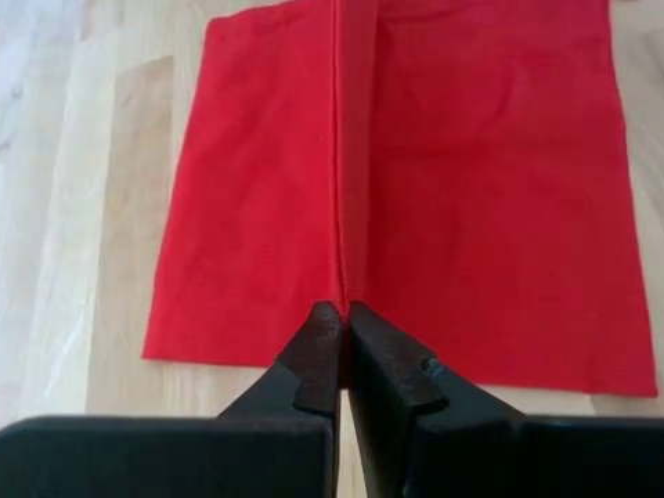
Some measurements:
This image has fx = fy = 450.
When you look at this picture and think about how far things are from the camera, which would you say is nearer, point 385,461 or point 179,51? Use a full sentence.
Point 385,461 and point 179,51 differ in depth, and the closer of them is point 385,461.
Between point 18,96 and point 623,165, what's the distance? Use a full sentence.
From point 18,96 to point 623,165 it is 16.2 inches.
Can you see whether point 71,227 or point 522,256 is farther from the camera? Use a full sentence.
Of point 71,227 and point 522,256, the camera is farther from point 71,227.
